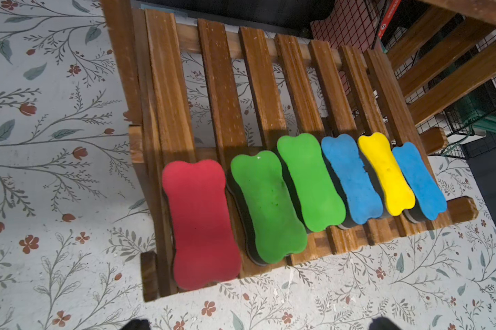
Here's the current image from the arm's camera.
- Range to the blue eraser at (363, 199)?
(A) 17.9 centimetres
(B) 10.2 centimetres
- A
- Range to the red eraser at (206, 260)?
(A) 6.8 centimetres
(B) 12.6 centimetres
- B
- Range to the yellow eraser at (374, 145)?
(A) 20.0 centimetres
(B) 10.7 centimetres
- A
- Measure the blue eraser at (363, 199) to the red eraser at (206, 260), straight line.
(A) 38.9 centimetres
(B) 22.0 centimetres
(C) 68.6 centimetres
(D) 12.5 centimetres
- D
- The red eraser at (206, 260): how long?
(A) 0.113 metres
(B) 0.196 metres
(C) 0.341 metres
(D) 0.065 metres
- D
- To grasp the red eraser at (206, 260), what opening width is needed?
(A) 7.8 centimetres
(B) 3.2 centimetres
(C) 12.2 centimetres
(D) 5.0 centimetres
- B
